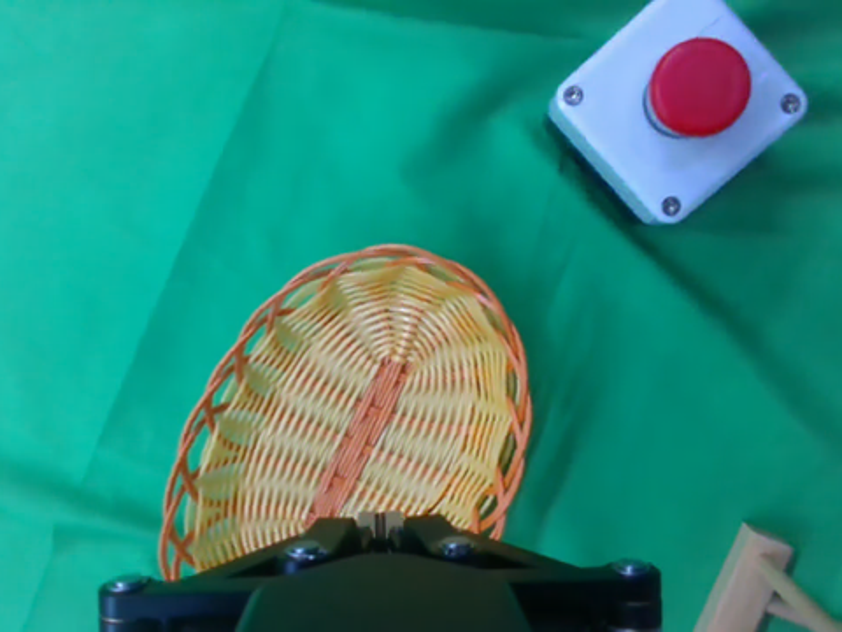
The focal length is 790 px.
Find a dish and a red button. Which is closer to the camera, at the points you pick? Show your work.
Dish: at (353, 404), depth ≈ 38.6 cm
Red button: at (677, 106), depth ≈ 28.2 cm
Compare the depths: 28.2 < 38.6
Closer to the camera: red button
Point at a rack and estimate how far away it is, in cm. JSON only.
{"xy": [749, 588], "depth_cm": 37.7}
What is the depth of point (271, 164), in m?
0.390
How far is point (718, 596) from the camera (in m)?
0.385
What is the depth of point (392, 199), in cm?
38.6
